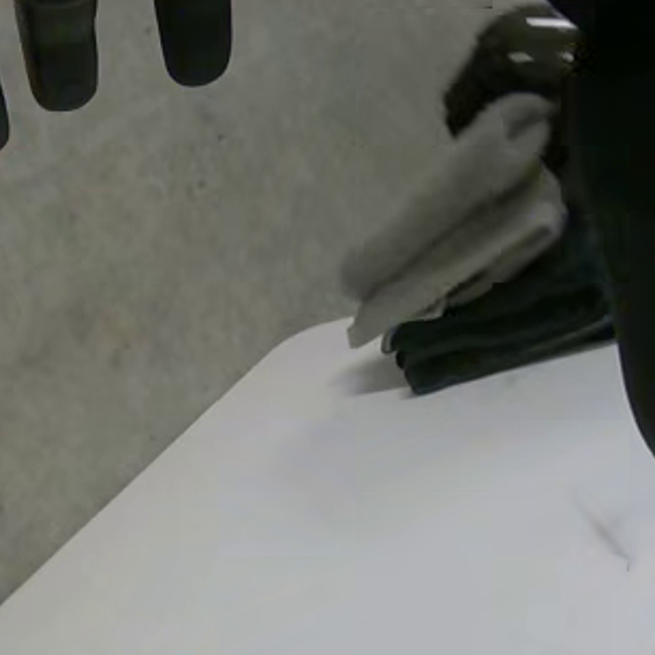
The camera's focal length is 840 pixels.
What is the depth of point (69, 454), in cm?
79.6
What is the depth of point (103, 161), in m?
0.872
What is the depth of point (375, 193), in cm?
118.8
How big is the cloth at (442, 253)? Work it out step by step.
Real size ≈ 20.5 cm
Edge pixels: (352, 344), (543, 153)
Size in pixels = √((543 - 352)² + (344 - 153)²) = 270 px
